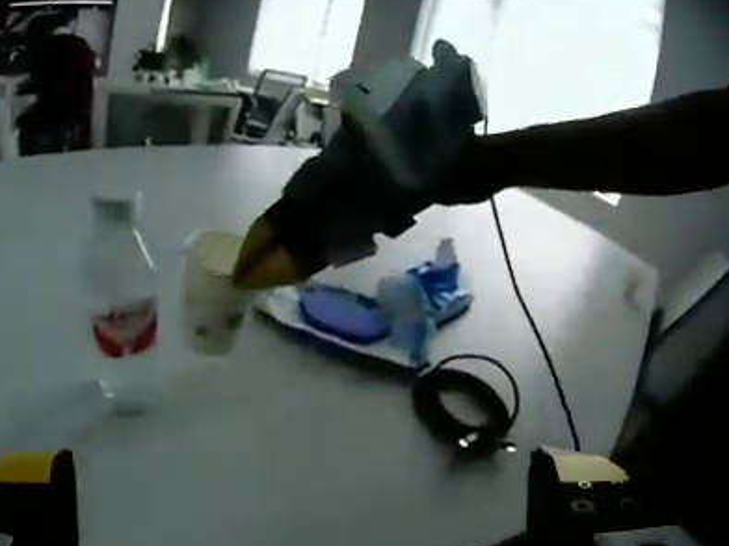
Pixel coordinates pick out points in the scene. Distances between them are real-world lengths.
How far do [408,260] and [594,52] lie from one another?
2197mm

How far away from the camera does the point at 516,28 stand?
2.15 metres

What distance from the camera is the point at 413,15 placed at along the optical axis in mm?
2688

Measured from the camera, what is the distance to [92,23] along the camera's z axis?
137.15 inches

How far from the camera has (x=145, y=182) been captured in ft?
2.23

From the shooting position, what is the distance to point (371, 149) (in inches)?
8.50

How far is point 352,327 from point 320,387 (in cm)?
8.4

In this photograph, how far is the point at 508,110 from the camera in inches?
93.02

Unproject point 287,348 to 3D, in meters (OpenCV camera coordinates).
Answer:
(-0.078, 0.077, 0.391)

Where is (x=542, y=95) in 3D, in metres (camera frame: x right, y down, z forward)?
(1.164, -1.115, 2.156)

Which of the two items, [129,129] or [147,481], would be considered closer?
[147,481]

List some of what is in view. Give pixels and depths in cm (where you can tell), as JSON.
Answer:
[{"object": "clear water bottle", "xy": [123, 299]}, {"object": "paper cup", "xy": [211, 296], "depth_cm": 28.1}, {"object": "coiled black cable", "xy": [467, 402]}]

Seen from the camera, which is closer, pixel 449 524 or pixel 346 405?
pixel 449 524

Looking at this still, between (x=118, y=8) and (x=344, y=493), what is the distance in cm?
587.8

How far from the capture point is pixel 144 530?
0.627 ft

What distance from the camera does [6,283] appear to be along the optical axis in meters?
0.34

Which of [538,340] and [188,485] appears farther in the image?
[538,340]

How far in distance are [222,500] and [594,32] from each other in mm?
2667
